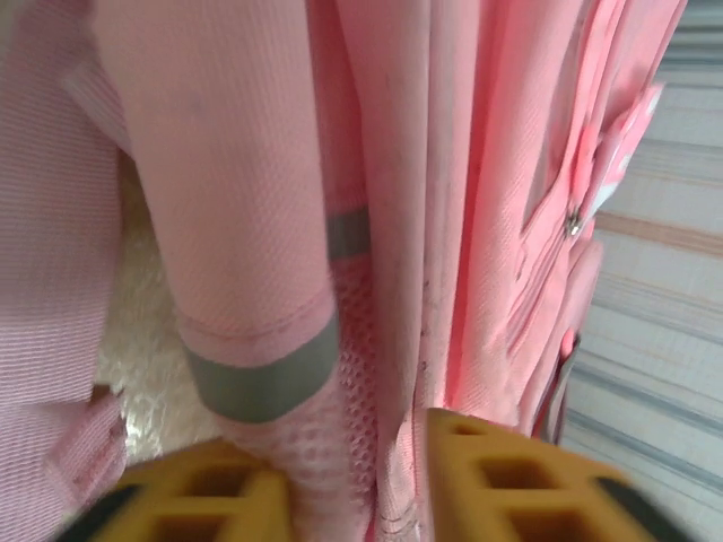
Operator: What planar nudge makes the fingers point straight at the student bag at (249, 171)?
Robot: Left: 1.4 centimeters / up: 5.9 centimeters
